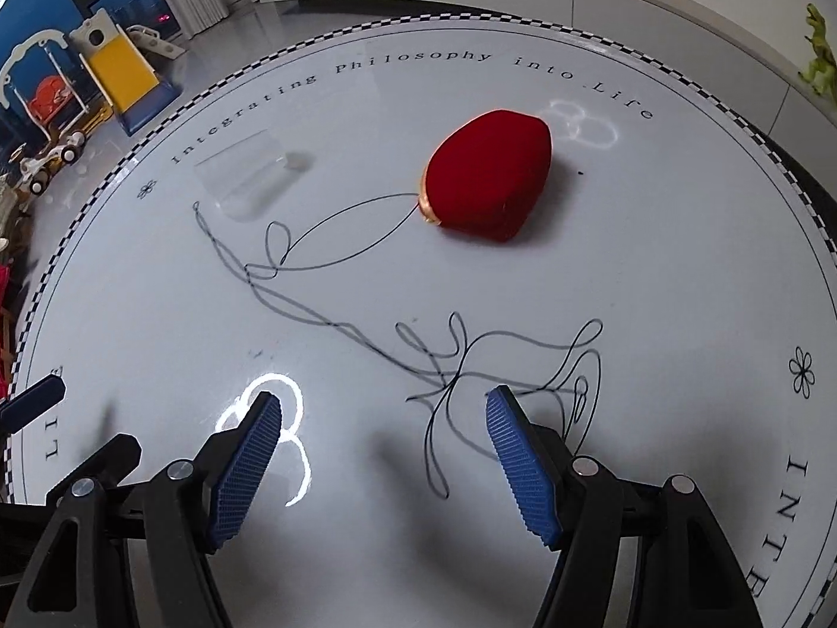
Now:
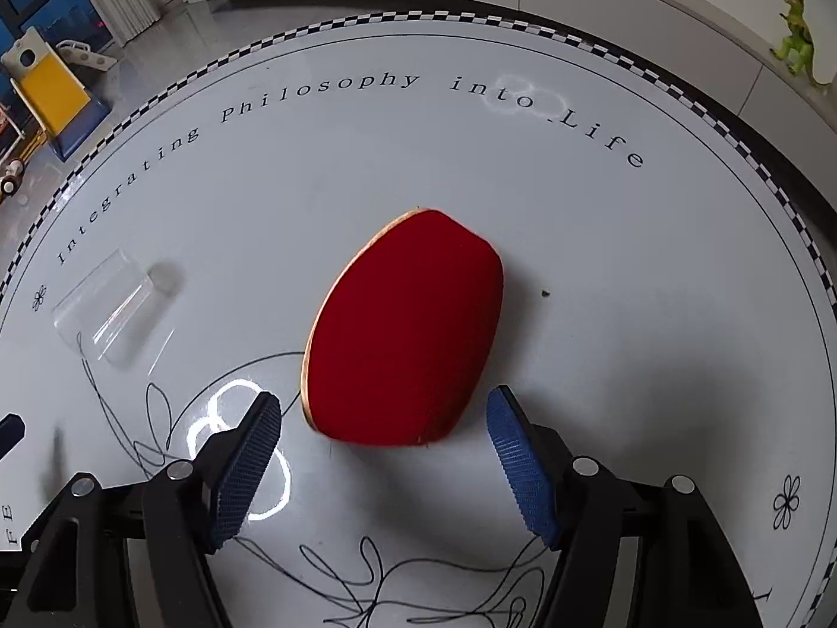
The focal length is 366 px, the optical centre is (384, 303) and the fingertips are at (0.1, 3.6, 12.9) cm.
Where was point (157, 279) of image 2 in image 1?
[284, 161]
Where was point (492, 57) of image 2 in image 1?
[543, 48]
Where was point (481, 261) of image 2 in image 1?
[538, 129]
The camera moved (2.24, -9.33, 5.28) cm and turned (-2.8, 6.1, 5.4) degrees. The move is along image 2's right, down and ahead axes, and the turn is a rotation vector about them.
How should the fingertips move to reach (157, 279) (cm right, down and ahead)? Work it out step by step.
Same point in image 1: (284, 161)
Lens distortion: too large to triangulate
Depth by eye ≈ 18.2 cm
Right of the camera ≈ -13.1 cm
Down from the camera ≈ -1.4 cm
Offset = (right, down, depth) - fingertips = (-13.1, -1.4, 18.2) - (0.1, 3.6, 12.9) = (-13.2, -5.0, 5.3) cm
Is that point where the fingertips would close? no
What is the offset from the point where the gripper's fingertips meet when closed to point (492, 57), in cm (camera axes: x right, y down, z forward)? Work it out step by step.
Same point in image 1: (543, 48)
Lens distortion: too large to triangulate
Depth by eye ≈ 21.7 cm
Right of the camera ≈ 8.0 cm
Down from the camera ≈ -18.2 cm
Offset = (right, down, depth) - fingertips = (8.0, -18.2, 21.7) - (0.1, 3.6, 12.9) = (7.9, -21.8, 8.8) cm
Is that point where the fingertips would close? no
